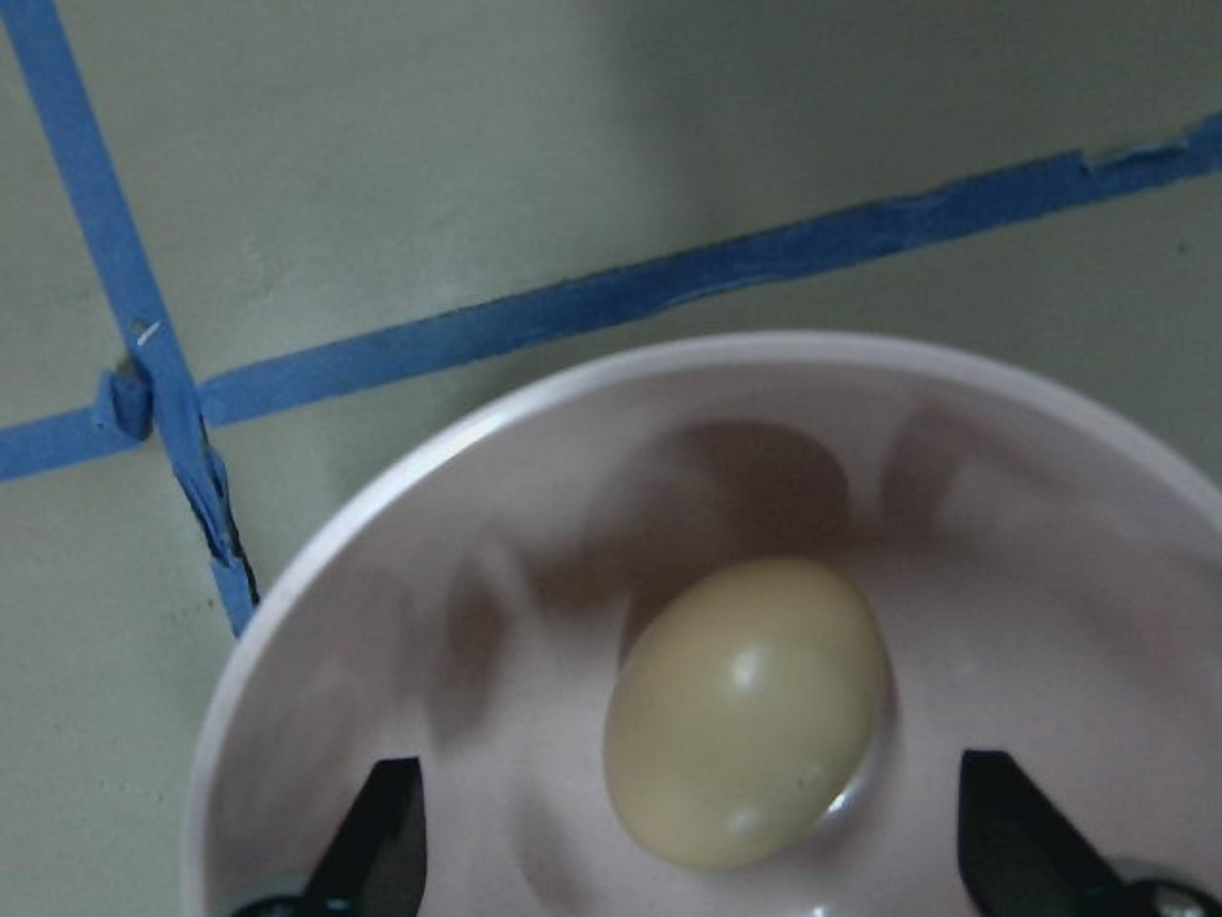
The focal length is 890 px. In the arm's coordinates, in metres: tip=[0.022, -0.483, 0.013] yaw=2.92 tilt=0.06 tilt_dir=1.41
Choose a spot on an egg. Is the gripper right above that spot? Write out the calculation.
Egg: at (749, 696)
Going straight down, the gripper lands at: (684, 779)
Offset right in the picture ≈ 0.009 m
Offset up in the picture ≈ 0.023 m
Picture right, in the arm's axes = (cos(yaw), sin(yaw)) = (cos(2.92), sin(2.92)) = (-0.976, 0.220)
Picture up, in the arm's axes = (-sin(yaw), cos(yaw)) = (-0.220, -0.976)
Move = offset right × picture right + offset up × picture up = 0.009 × (-0.976, 0.220) + 0.023 × (-0.220, -0.976) = (-0.014, -0.020) m
New position = tip + move = (0.022, -0.483) + (-0.014, -0.020) = (0.008, -0.503) m
Length of the move = √((-0.014)² + (-0.020)²) = 0.024 m
Lined up (within 0.02 m)? 0.024 ≥ 0.02, so no
